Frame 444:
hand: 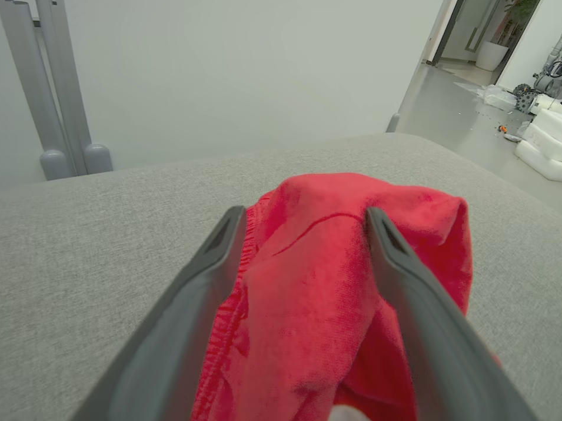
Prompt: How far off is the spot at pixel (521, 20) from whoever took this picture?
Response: 3146 mm

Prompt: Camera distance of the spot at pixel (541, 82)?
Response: 2698 mm

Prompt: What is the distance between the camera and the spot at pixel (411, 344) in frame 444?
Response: 65 mm

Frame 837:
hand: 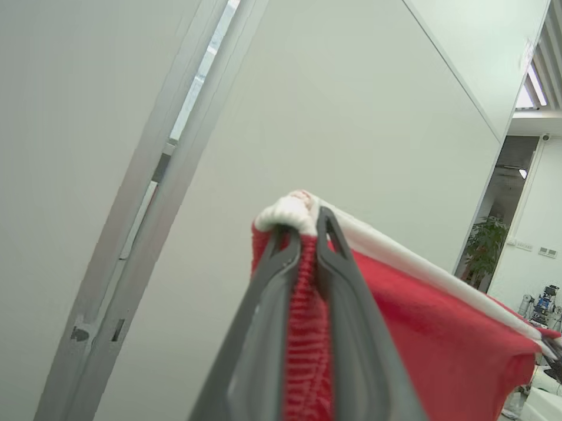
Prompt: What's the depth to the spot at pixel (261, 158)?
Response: 491 mm

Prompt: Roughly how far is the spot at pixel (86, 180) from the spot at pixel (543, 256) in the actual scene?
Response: 4436 mm

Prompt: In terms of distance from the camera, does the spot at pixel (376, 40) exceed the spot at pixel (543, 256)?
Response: No

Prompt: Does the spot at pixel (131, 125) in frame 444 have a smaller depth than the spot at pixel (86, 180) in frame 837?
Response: No

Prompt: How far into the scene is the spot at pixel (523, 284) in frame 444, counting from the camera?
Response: 252 mm

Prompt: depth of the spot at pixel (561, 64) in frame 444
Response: 2509 mm

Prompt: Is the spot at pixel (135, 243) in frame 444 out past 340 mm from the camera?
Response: No

